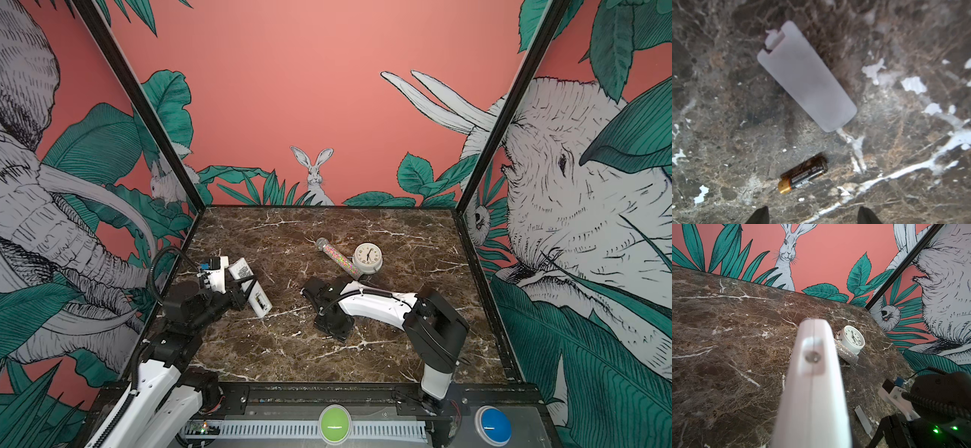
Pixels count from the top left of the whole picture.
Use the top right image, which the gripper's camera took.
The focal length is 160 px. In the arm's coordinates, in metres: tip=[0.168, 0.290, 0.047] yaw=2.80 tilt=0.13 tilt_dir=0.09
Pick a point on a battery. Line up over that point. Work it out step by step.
Battery: pixel (802, 174)
Where the gripper would land: (815, 176)
Gap right in the picture ≈ -0.010 m
Gap up in the picture ≈ -0.001 m
Picture right, in the arm's axes = (cos(yaw), sin(yaw)) = (cos(2.80), sin(2.80)) = (-0.942, 0.335)
Picture up, in the arm's axes = (-sin(yaw), cos(yaw)) = (-0.335, -0.942)
Move = gap right × picture right + gap up × picture up = -0.010 × (-0.942, 0.335) + (-0.001) × (-0.335, -0.942) = (0.010, -0.002) m
Target = tip + move = (0.168, 0.290) + (0.010, -0.002) = (0.178, 0.288) m
Length of the move = √(0.010² + (-0.002)²) = 0.010 m
Lined up before the move (within 0.02 m)? 0.010 < 0.02, so yes
